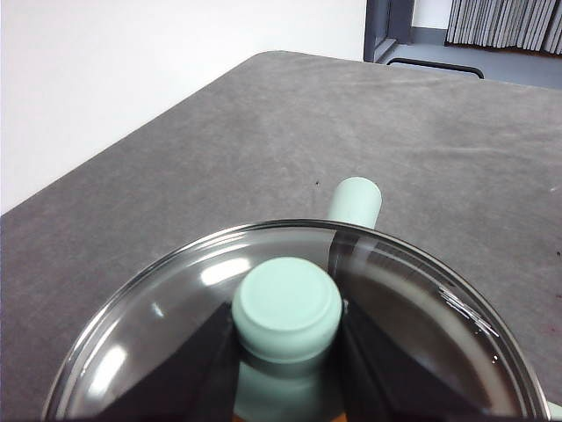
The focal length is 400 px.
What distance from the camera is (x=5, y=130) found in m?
0.419

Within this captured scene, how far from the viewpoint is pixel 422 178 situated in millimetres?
457

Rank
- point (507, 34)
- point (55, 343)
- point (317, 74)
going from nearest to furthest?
1. point (55, 343)
2. point (317, 74)
3. point (507, 34)

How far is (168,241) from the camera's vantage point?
396mm

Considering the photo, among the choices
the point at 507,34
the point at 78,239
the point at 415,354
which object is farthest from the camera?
the point at 507,34

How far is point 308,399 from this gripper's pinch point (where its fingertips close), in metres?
0.026

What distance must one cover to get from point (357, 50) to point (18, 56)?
106.2 cm

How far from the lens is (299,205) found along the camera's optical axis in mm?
432

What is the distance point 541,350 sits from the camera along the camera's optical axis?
29.4cm

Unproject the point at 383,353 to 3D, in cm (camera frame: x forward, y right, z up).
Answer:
(8.5, 2.0, -3.0)

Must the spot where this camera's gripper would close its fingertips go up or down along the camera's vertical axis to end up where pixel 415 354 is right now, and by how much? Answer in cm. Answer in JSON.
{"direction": "down", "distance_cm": 2.9}

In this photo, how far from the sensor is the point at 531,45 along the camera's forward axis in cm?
265.8

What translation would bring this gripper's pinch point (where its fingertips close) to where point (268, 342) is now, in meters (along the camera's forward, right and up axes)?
(-0.023, -0.006, -0.003)

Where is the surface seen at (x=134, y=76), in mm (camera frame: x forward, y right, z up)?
(544, -207, 184)

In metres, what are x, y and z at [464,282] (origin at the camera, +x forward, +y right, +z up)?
(0.163, 0.072, -0.029)

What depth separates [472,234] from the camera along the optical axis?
0.387 m

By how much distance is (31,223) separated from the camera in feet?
1.395

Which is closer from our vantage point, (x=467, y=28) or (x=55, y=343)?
(x=55, y=343)

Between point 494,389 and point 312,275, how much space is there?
0.085 metres

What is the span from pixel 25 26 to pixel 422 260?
45.1cm

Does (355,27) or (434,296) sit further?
(355,27)

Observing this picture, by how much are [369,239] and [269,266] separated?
0.272ft

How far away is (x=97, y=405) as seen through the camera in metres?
0.143

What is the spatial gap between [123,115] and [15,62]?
0.492 feet

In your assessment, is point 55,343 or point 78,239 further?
point 78,239

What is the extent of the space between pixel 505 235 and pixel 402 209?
9.8 cm

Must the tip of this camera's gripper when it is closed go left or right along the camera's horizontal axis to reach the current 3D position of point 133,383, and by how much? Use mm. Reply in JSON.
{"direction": "left", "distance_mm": 60}
